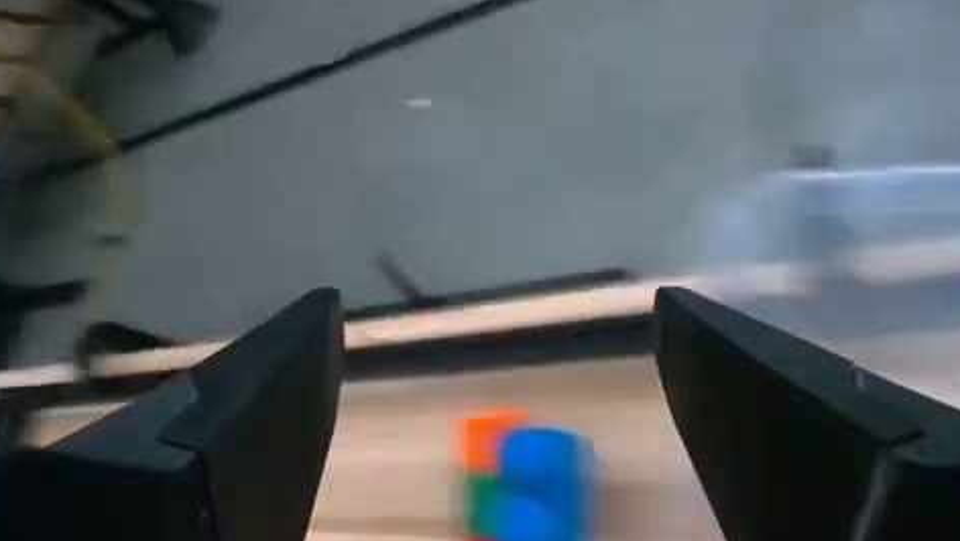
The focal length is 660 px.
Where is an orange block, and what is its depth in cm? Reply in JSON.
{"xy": [483, 430], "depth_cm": 38.2}
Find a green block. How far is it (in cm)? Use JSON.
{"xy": [478, 485], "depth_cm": 36.7}
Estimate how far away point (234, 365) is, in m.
0.076
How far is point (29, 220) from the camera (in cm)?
299.6
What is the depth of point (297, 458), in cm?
8.2
